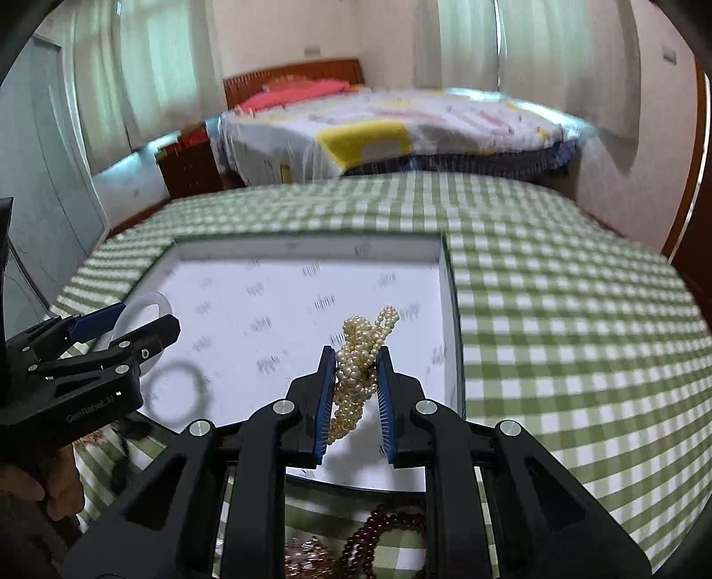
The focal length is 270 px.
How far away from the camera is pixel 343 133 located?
0.51 m

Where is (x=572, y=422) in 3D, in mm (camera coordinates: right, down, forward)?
(152, 95, 129)

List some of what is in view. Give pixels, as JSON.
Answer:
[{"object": "bunched pearl necklace", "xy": [363, 352]}]

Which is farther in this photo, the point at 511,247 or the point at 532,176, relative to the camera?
the point at 532,176

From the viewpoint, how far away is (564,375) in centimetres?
15.7

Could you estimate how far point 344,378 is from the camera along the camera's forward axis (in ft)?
0.38

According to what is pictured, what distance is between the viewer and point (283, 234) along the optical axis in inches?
10.78

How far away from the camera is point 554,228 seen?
0.29 m

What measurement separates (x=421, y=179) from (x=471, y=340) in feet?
1.14

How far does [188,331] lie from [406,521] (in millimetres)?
239

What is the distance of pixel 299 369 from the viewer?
7.52 inches

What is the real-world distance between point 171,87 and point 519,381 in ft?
8.82

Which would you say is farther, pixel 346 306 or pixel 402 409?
pixel 346 306

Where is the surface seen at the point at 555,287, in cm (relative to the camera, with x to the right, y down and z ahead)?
(20.1, 0.0, 22.4)

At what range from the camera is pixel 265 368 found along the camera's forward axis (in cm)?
19.3

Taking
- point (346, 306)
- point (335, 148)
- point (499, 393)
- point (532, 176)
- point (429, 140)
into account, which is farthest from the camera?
point (532, 176)

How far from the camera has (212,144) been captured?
72.15 inches

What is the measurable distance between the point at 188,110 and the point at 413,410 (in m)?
2.58
